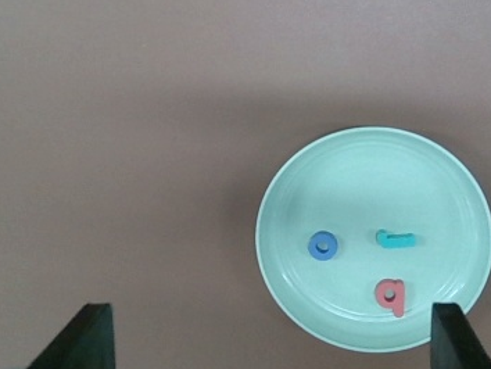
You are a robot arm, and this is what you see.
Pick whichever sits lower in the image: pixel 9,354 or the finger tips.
pixel 9,354
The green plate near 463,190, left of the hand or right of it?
right
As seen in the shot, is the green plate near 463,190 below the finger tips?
no
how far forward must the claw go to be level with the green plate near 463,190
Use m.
0.28 metres
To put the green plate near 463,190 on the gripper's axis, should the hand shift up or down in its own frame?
down
